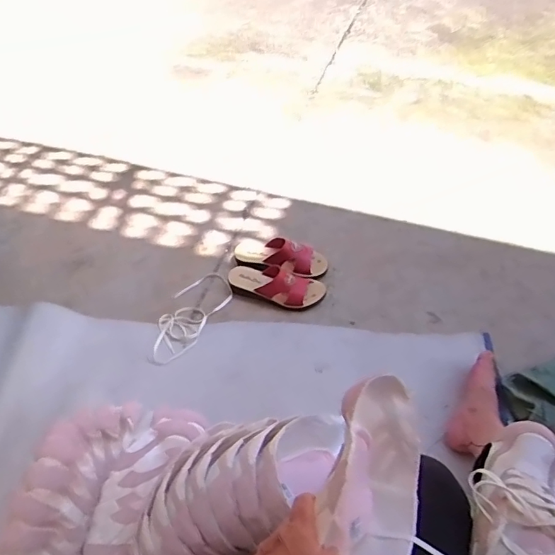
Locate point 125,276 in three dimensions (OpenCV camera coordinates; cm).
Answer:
(-38.6, -0.1, 123.5)

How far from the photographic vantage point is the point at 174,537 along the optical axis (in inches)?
24.97

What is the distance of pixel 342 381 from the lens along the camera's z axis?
1054 mm

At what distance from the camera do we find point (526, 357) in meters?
1.14

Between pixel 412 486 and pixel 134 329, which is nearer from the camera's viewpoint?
pixel 412 486

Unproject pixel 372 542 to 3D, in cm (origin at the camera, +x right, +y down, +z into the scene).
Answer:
(9.5, 26.5, 48.3)

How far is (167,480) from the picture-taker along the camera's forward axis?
0.69m

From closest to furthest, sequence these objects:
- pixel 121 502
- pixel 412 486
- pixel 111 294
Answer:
pixel 412 486, pixel 121 502, pixel 111 294

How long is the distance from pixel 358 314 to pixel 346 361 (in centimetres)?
22.8

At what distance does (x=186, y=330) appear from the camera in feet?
3.64

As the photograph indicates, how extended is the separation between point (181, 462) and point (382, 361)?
20.43 inches

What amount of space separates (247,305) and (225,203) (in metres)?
0.38

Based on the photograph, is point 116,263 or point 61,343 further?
point 116,263

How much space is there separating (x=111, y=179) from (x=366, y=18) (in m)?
1.47

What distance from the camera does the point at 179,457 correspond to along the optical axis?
2.343ft

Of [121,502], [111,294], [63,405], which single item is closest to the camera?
[121,502]

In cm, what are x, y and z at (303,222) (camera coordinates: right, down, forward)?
(7.0, -14.8, 131.7)

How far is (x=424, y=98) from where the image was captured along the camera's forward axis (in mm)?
1726

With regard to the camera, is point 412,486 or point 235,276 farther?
point 235,276

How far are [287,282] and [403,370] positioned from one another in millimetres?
324

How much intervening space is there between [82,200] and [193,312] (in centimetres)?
53.9

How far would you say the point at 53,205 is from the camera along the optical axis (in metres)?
1.40

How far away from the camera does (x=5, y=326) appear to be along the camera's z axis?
42.89 inches
